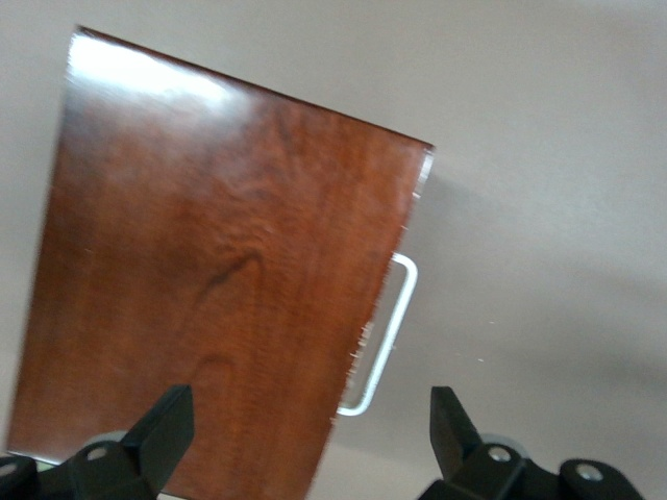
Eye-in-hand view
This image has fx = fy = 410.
measured fingertip distance to the handle near [411, 268] ... 37.5cm.
